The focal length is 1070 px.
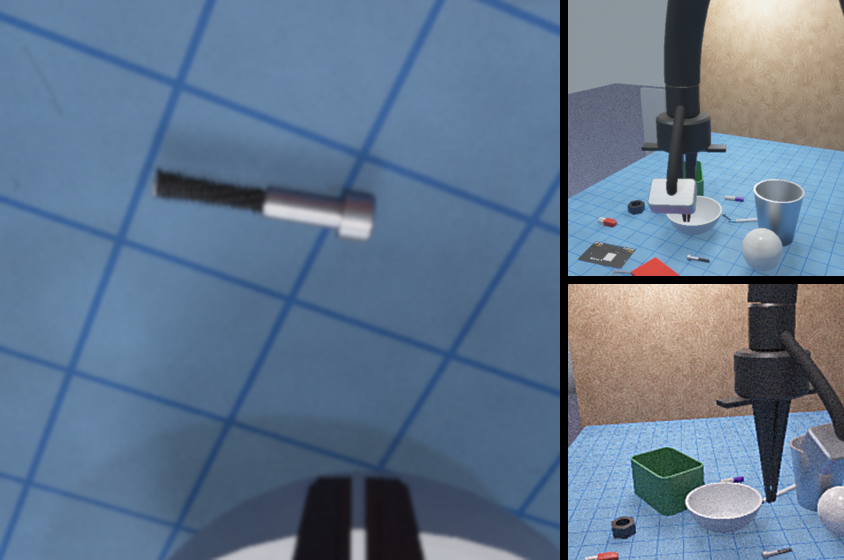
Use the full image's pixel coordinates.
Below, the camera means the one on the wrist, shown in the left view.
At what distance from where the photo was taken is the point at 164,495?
246 mm

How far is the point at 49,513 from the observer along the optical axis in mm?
250

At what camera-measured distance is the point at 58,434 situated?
236 millimetres

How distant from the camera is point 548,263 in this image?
0.205 m

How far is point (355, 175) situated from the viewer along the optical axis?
0.196 m

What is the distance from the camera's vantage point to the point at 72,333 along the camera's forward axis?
0.220 m

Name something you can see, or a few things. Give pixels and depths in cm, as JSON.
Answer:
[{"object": "bolt", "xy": [276, 201], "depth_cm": 19.2}]
